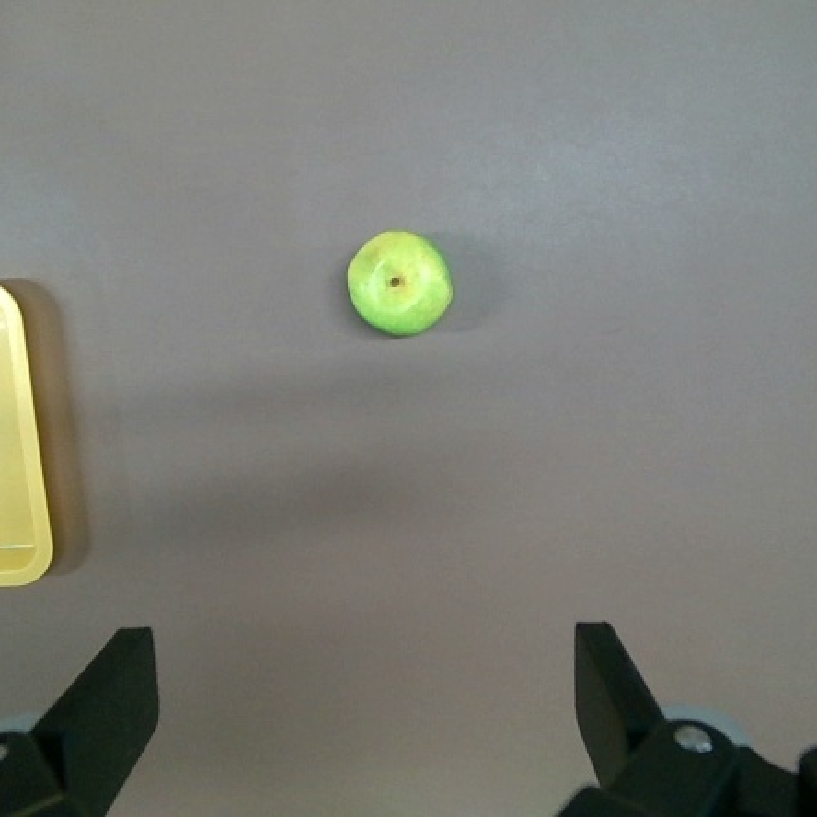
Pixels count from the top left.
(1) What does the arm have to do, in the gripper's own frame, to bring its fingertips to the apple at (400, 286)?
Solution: 0.005 metres right, 0.085 metres up and 0.364 metres forward.
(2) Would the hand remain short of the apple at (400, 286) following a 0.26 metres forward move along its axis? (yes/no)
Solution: Yes.
